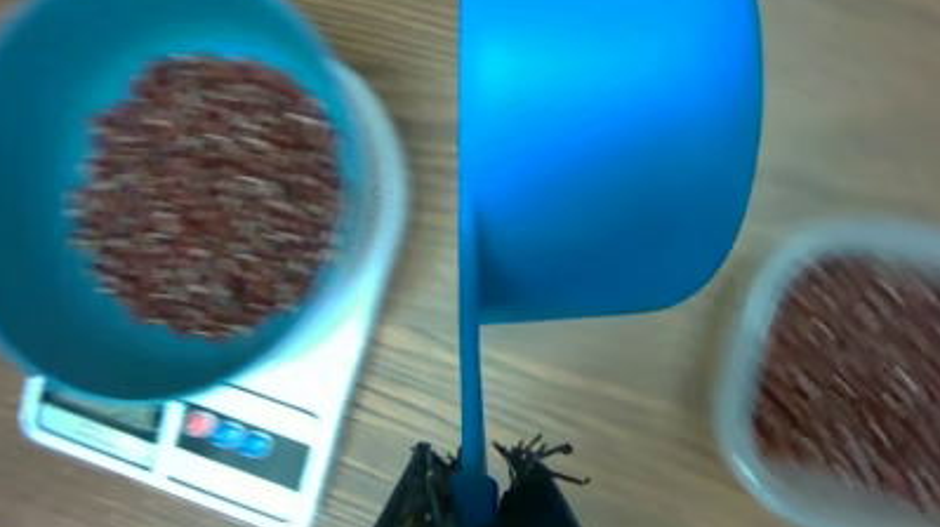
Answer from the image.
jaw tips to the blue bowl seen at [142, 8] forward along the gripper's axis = 9.7 in
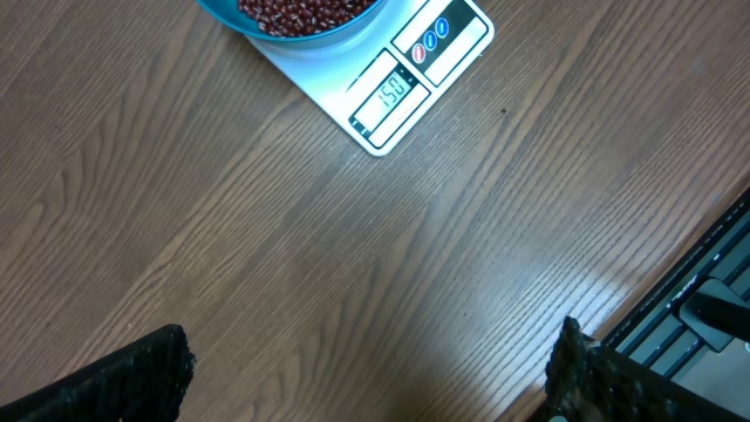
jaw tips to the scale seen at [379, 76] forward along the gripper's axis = 10.8 in
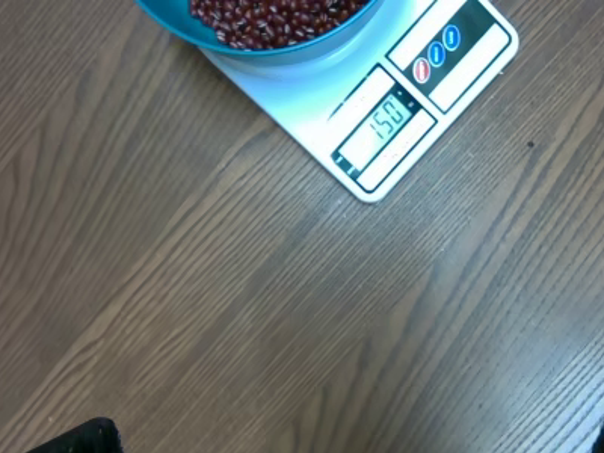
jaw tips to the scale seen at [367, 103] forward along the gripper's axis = 10.8 in
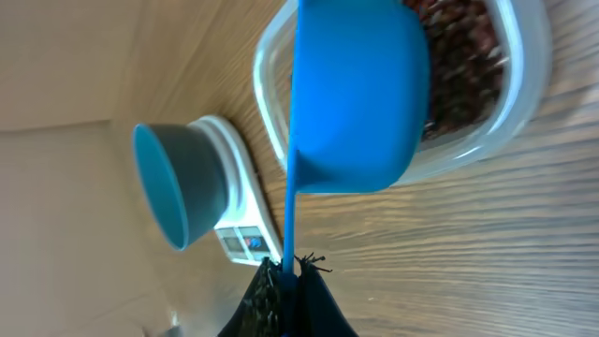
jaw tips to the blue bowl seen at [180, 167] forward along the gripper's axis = 8.8 in
